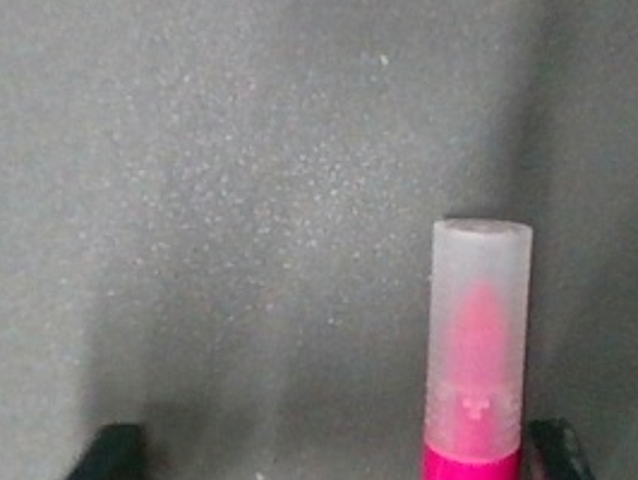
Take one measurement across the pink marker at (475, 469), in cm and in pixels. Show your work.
Real size ≈ 1.4 cm
Endpoints: (424, 467), (518, 472)
Size in pixels = √((518 - 424)² + (472 - 467)²) = 94 px
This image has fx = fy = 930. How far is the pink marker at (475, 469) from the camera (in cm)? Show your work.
Distance = focal length · real size / size in pixels = 930 · 1.4 / 94 = 13.9 cm
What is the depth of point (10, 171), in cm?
15.4
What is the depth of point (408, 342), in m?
0.149
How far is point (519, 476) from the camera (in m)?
0.148
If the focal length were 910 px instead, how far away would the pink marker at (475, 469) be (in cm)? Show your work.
Distance = focal length · real size / size in pixels = 910 · 1.4 / 94 = 13.6 cm
